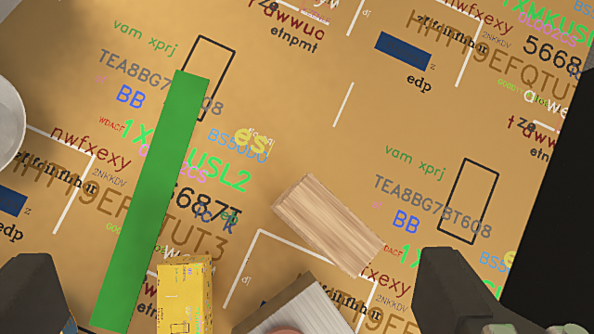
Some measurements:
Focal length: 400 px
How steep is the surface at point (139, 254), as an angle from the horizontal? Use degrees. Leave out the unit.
0
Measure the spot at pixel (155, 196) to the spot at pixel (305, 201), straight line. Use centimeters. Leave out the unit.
23.5
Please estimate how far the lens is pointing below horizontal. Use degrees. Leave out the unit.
82
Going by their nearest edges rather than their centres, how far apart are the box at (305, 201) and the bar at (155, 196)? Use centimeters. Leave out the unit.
9.5
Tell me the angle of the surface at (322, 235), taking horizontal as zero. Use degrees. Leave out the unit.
0
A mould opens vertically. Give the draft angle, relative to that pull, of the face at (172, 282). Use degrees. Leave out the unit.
90
